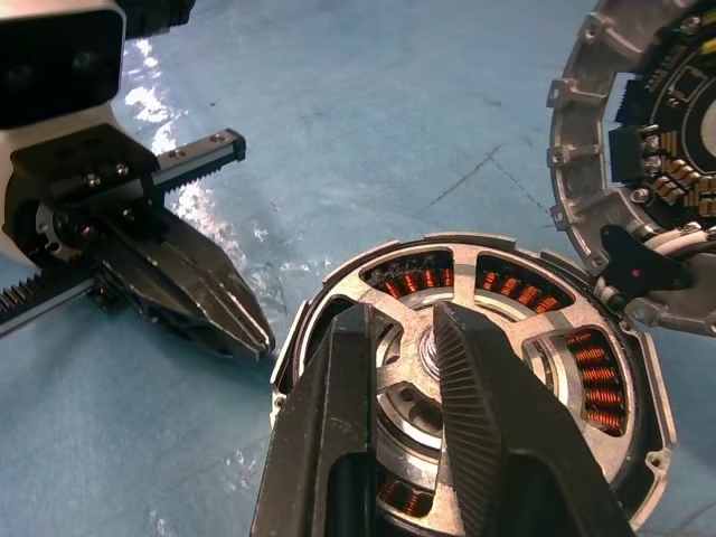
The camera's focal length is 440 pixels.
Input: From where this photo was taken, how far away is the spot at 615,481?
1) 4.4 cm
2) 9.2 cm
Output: 2
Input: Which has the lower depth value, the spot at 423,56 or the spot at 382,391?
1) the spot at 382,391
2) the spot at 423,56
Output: 1
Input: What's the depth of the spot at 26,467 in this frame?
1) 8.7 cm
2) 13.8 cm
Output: 2
